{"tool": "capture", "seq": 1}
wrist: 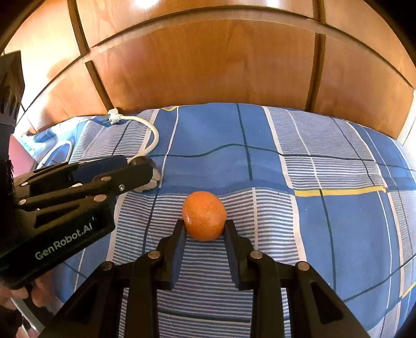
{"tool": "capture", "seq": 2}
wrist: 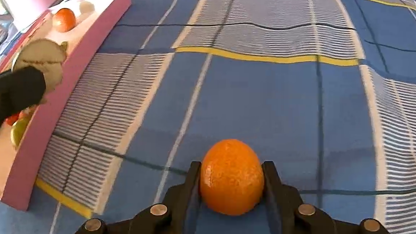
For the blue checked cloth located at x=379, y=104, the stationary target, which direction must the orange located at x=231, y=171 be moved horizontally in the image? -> right
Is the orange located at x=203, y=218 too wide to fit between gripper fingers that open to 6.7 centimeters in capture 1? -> nope
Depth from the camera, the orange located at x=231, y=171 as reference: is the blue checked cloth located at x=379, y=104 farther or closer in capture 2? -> farther
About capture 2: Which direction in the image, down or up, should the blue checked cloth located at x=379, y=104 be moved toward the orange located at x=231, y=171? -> down
